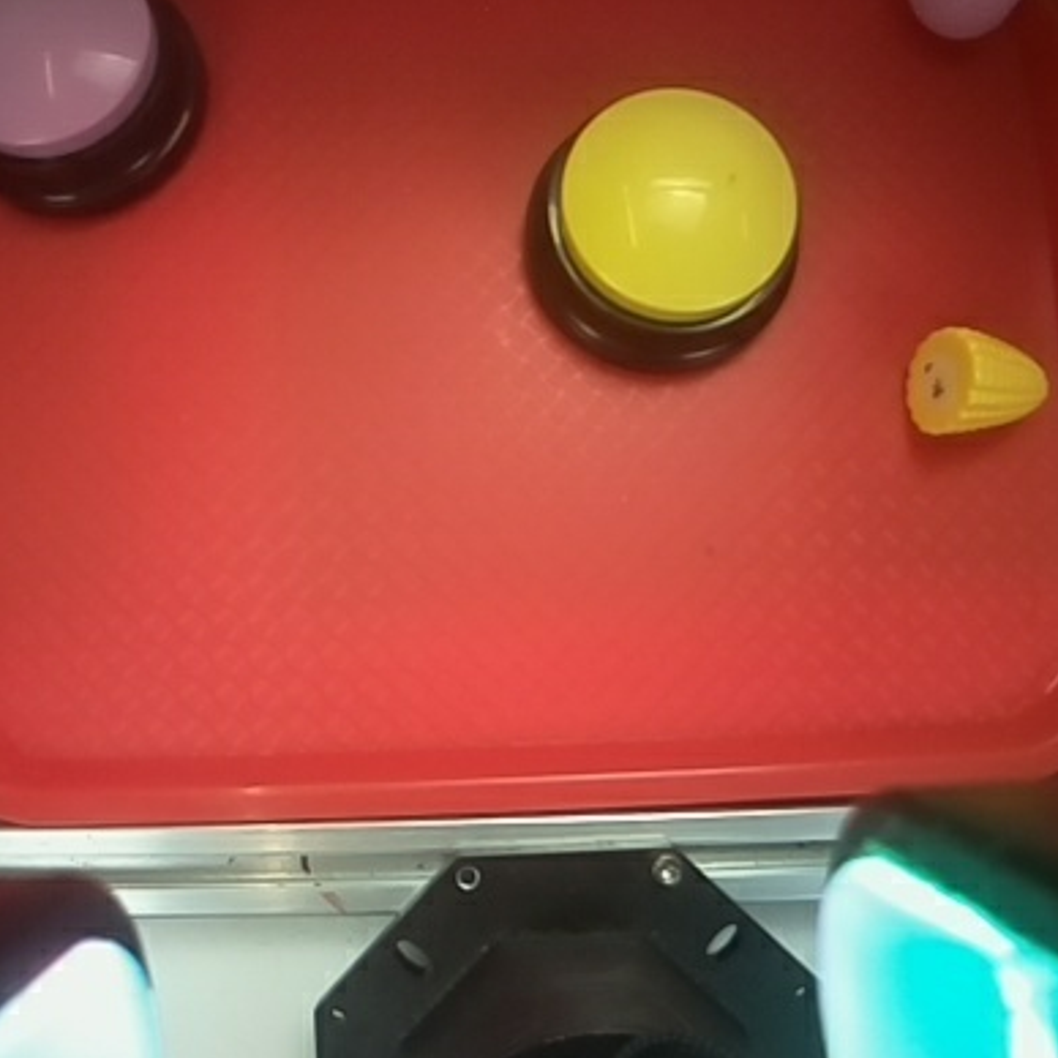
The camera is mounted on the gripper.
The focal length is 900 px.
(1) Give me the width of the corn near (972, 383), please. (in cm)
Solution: ~4.4 centimetres
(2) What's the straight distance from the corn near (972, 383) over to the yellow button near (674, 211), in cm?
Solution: ~10.6 centimetres
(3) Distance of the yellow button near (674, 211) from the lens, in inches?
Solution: ~10.0 inches
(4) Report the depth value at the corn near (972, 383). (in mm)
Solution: ~271 millimetres
